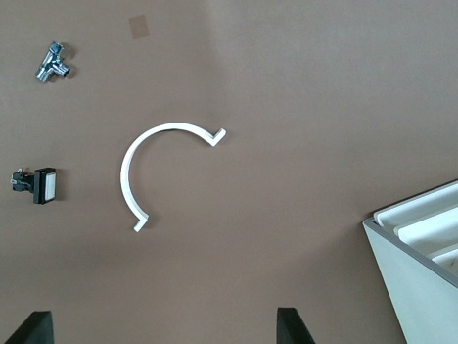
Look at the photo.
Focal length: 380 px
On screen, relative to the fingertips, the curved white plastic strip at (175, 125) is higher.
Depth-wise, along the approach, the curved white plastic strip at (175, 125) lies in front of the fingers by 40.3 centimetres.
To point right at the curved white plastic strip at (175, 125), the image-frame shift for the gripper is up.
